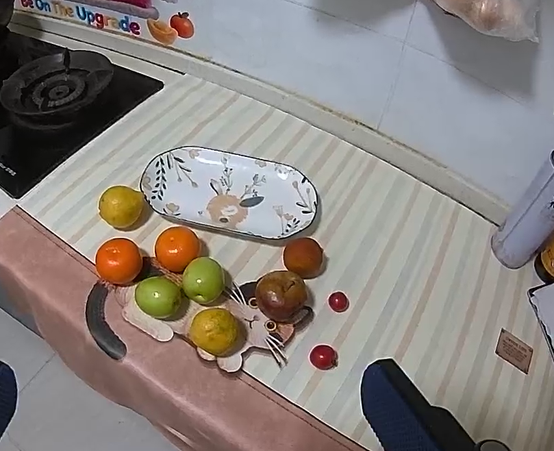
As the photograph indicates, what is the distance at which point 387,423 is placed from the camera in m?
0.10

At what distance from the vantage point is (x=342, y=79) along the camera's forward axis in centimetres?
72.0

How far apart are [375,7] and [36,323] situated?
30.27 inches

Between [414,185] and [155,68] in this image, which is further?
[155,68]

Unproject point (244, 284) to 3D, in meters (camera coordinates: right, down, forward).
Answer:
(-0.044, 0.081, 0.579)

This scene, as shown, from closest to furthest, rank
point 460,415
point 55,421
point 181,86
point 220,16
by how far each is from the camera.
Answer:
point 460,415
point 220,16
point 181,86
point 55,421

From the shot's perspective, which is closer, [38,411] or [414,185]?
[414,185]

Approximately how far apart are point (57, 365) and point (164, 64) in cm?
98.7

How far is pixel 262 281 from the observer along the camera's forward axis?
0.53 meters

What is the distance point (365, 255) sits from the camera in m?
0.64

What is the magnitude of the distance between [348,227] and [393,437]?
0.58 meters

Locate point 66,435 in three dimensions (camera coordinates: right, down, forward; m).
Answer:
(-0.610, 0.643, 1.037)

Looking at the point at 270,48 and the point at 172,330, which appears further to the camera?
the point at 270,48

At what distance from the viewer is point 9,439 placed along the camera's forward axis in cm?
98.2

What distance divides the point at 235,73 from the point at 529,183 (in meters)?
0.60

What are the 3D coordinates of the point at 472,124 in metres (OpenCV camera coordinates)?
(0.336, -0.167, 0.643)

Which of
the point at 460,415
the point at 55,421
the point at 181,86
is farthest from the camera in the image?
the point at 55,421

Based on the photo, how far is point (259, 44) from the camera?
0.75m

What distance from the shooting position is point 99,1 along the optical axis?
0.84m

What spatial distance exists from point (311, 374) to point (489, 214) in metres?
0.47

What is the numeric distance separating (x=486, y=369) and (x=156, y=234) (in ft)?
1.77

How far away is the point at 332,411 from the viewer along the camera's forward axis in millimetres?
486

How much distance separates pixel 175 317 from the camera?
531 mm
